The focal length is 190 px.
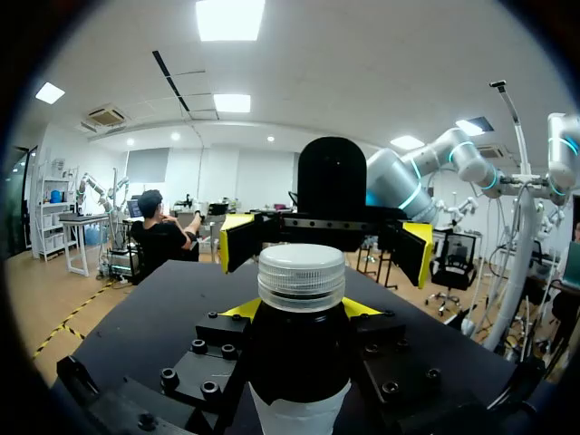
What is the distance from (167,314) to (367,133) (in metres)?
4.225

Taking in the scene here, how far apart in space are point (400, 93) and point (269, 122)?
2471 mm

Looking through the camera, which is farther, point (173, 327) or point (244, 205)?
point (244, 205)

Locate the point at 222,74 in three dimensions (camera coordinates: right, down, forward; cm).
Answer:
(-88.6, -179.1, 165.9)

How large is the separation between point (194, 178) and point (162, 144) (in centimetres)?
130.1

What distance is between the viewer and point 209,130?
3.461m

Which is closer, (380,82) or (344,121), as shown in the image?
(380,82)

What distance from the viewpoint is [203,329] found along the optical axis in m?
0.071

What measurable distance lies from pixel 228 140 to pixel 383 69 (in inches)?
142.69

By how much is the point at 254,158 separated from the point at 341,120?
2.468 metres

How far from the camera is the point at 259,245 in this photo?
15.2 cm

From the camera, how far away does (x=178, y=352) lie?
202 mm

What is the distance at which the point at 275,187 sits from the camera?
16.092 feet

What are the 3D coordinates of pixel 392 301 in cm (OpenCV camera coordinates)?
(25.4, 20.4, 43.1)

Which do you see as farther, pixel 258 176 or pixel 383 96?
pixel 258 176

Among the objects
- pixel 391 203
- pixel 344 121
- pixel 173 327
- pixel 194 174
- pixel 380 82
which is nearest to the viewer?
pixel 173 327

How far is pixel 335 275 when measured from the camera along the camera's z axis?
8.7 centimetres

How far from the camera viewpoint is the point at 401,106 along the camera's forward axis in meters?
2.167

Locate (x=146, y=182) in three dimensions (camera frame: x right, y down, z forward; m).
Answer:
(-3.906, -1.078, 3.799)

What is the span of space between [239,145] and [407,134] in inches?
150.96

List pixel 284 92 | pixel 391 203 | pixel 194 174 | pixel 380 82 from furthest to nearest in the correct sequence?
pixel 194 174 > pixel 284 92 > pixel 380 82 > pixel 391 203

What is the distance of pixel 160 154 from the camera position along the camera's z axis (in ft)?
12.801

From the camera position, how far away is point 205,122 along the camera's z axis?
3098 millimetres
